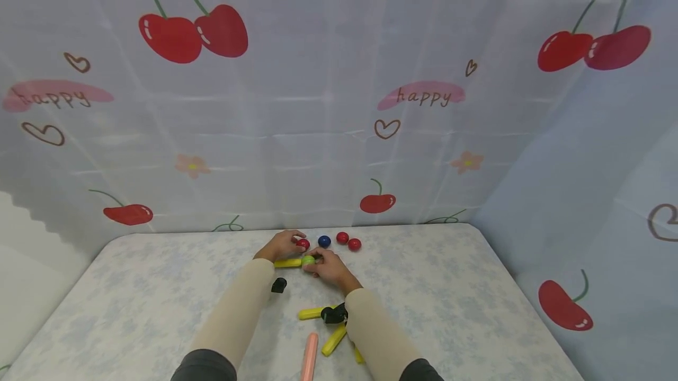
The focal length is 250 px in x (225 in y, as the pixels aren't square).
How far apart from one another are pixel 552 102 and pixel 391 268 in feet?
1.640

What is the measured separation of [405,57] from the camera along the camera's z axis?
404 millimetres

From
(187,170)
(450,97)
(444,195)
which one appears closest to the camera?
(450,97)

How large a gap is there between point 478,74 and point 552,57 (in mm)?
119

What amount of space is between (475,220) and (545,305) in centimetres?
26.7

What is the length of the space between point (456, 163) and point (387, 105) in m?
0.247

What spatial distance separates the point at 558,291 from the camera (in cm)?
49.8

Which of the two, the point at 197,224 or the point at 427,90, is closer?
the point at 427,90

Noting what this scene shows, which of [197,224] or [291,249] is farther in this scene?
[197,224]

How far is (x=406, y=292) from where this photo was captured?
0.572m

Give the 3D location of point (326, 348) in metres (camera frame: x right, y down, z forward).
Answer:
(-0.019, 0.325, 0.468)

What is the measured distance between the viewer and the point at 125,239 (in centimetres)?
65.4

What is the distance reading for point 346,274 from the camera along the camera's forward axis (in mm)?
526

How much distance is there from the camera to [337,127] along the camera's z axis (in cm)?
49.5

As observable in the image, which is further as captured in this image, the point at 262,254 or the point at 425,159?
the point at 425,159

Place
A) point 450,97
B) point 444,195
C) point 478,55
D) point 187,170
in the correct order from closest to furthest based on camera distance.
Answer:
point 478,55
point 450,97
point 187,170
point 444,195

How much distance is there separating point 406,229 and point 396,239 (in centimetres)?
5.6

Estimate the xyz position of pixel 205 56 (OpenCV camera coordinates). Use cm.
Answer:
(-19.7, -22.3, 37.8)

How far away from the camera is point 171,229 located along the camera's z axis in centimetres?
67.2

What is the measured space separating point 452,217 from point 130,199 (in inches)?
32.84

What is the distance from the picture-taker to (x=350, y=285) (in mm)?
492

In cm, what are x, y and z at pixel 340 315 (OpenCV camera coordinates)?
(0.7, 25.5, 46.2)

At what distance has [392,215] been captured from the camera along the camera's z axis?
0.709 m
